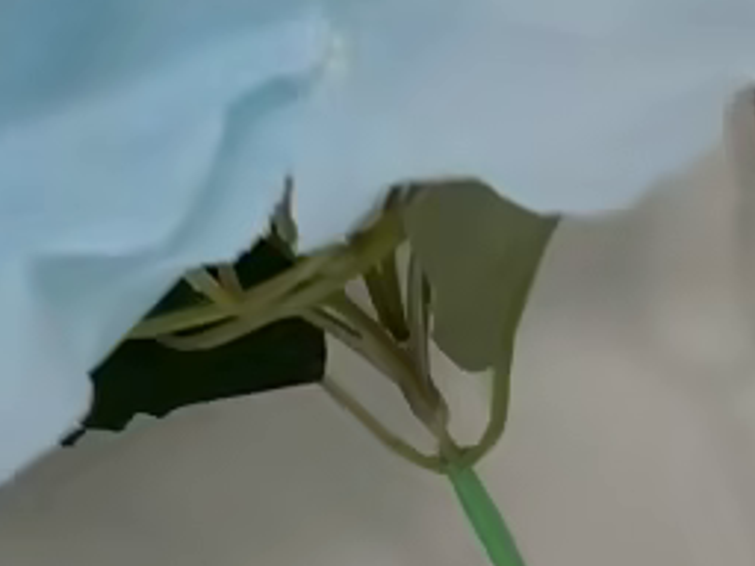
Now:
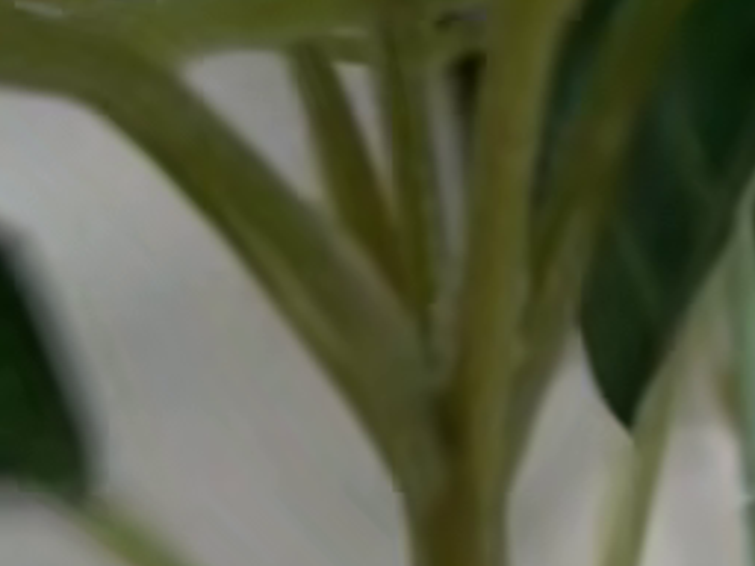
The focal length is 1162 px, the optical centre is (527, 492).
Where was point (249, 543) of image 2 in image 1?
[670, 307]
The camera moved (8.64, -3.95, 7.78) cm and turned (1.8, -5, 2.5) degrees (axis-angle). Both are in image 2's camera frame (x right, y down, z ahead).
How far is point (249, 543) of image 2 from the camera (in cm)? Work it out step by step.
Same point in image 1: (670, 307)
Lens distortion: small
Without the rotation = (670, 307) rotated by (-1.8, 5, -2.5) degrees = (766, 334)
Parallax in x = 766 - 249 = 517 px
Pixels from centre = 766 - 527 = 239 px
Depth = (focal length * move right - pixels from centre * move ahead) / parallax = (1162 * 8.64 - 239 * 7.78) / 517 = (10039.68 - 1859.42) / 517 = 8180.26 / 517 = 15.8 cm
